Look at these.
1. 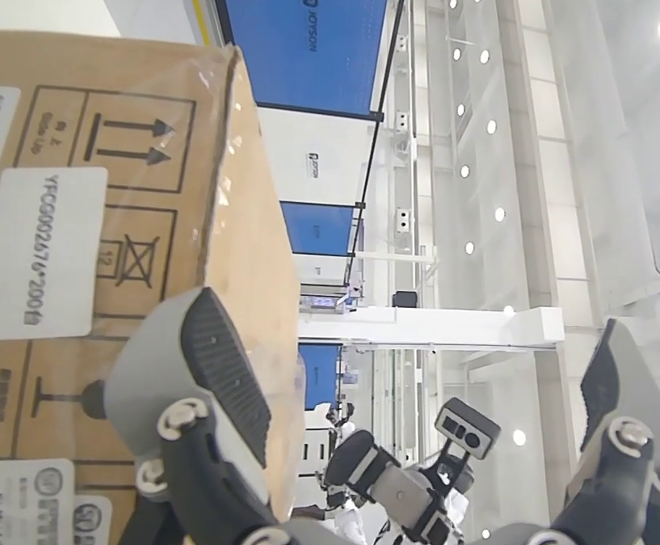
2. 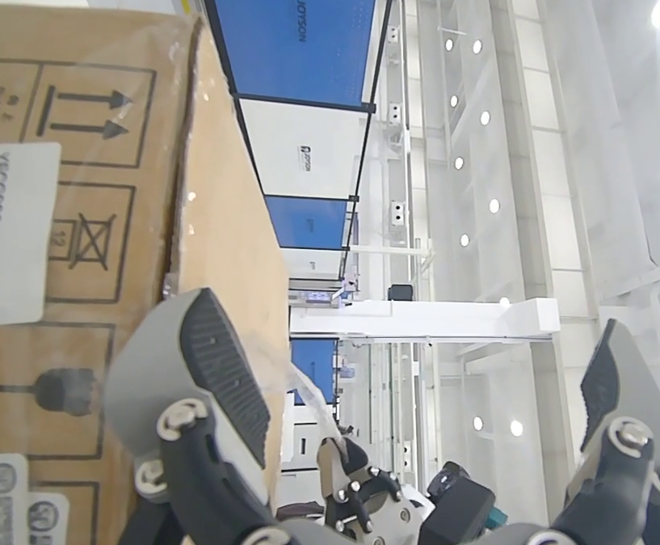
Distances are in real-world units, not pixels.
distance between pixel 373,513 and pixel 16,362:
27 centimetres
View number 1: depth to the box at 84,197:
17 centimetres
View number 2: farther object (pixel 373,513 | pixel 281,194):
Pixel 281,194
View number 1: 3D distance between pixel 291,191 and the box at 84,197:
387 centimetres
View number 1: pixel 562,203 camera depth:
439 centimetres
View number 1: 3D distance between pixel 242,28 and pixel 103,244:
276 centimetres
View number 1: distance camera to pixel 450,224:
670 centimetres
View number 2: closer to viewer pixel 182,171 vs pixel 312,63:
Pixel 182,171
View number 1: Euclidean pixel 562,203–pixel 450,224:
242 centimetres
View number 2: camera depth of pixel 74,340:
15 centimetres
